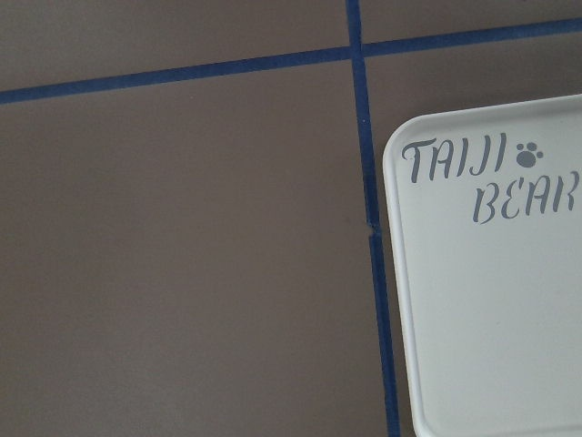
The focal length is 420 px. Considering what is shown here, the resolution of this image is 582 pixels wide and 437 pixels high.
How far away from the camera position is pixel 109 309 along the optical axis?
0.345m

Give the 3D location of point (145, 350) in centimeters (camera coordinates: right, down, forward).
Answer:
(-11.9, 10.6, 34.6)

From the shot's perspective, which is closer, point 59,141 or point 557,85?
point 557,85

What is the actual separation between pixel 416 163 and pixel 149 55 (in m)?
0.222

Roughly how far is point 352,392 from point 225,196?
0.187 meters

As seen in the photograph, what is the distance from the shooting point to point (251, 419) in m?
0.346

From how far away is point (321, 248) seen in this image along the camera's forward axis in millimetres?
333

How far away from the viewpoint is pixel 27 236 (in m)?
0.344

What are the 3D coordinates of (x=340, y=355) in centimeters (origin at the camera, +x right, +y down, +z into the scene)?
(3.9, 10.7, 33.8)

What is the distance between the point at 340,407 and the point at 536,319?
0.168 meters

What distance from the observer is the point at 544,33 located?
31.3 cm

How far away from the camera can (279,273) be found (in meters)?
0.336

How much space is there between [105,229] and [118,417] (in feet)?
0.514

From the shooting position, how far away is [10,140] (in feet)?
1.111

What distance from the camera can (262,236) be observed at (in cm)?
33.5

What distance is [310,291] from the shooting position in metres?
0.336

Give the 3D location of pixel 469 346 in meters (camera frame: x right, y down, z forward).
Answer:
(0.139, 0.098, 0.330)

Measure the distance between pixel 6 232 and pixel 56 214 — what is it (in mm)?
46

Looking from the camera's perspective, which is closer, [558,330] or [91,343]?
[558,330]

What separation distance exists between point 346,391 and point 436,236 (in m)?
0.144

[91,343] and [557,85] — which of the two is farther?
[91,343]
